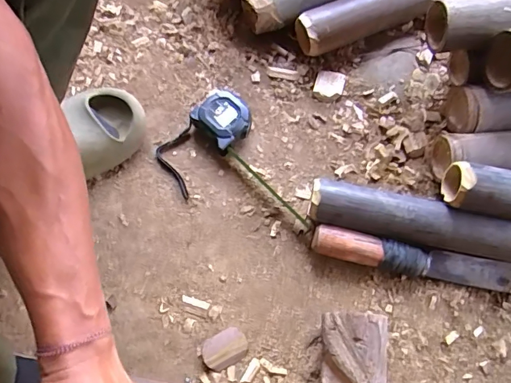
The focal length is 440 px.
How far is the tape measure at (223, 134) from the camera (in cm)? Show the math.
Endpoints: (223, 90), (298, 234)
Physical size ≈ 20.7 cm
Size in pixels = √((298 - 223)² + (234 - 90)²) = 162 px
Depth = focal length × physical size / size in pixels = 440 × 20.7 / 162 = 56.2 cm
